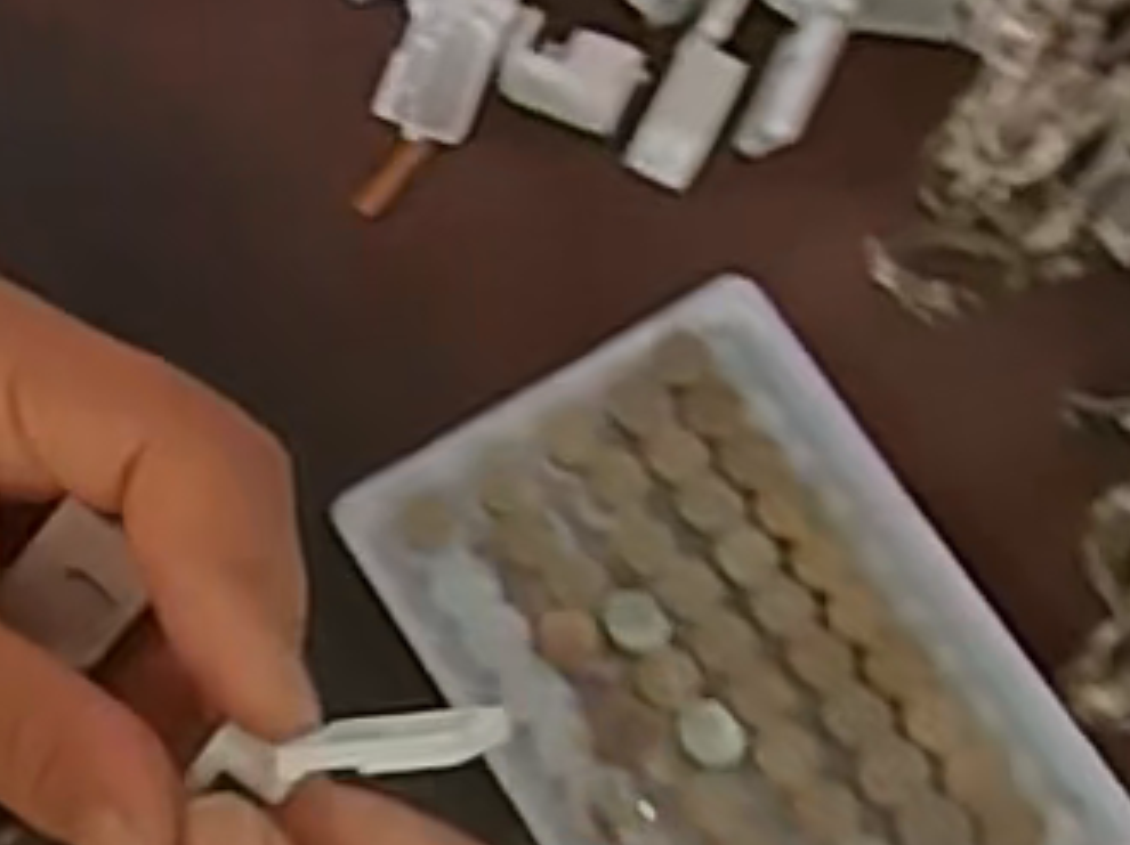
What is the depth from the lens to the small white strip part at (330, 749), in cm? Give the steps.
Opposite edges: (188, 775), (508, 743)
Real span across the line of sight ≈ 4.2 cm
Apparent span = sqrt((508 - 188)^2 + (775 - 743)^2) = 322 px
Focal length ≈ 1910 px
Depth = focal length * real span / apparent span = 1910 * 4.2 / 322 = 24.9 cm
